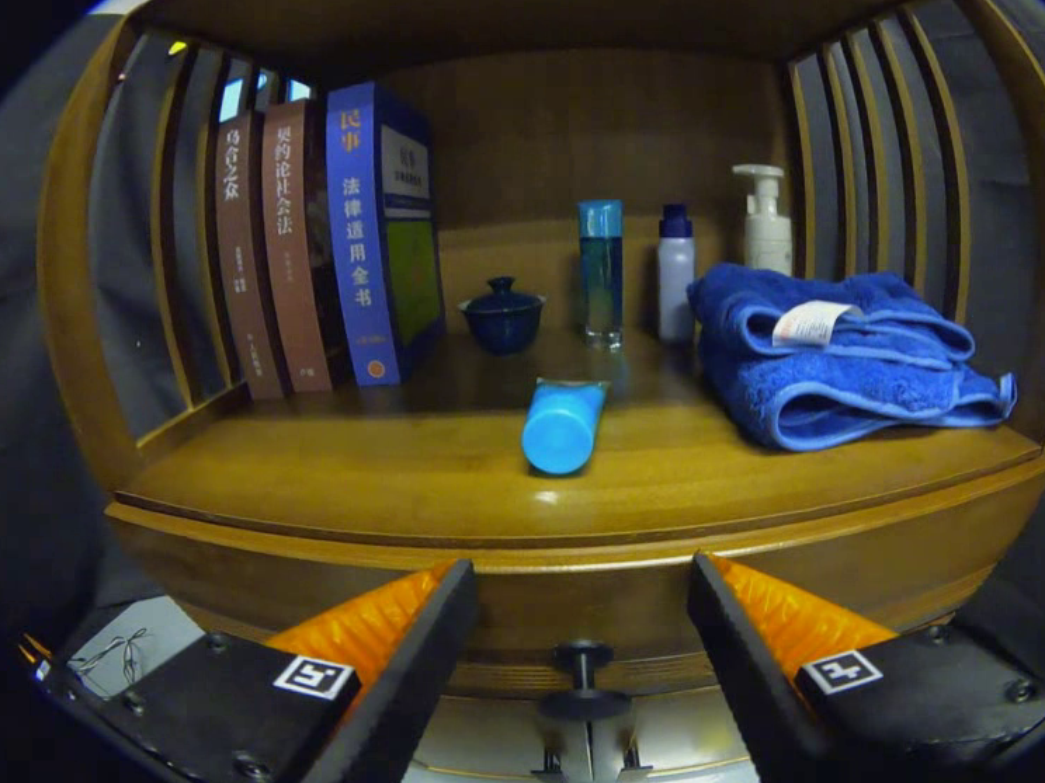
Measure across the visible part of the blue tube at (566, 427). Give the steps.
Real size ~ 2.9 cm
Endpoints: (526, 418), (596, 434)
Size in the image = sqrt((596 - 526)**2 + (434 - 418)**2) = 72 px
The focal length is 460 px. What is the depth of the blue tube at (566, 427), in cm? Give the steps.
Depth = focal length * real size / size in the image = 460 * 2.9 / 72 = 18.5 cm
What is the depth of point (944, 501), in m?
0.137
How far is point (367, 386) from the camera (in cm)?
32.6
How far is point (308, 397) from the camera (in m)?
0.308
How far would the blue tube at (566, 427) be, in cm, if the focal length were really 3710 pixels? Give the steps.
Depth = focal length * real size / size in the image = 3710 * 2.9 / 72 = 149.4 cm
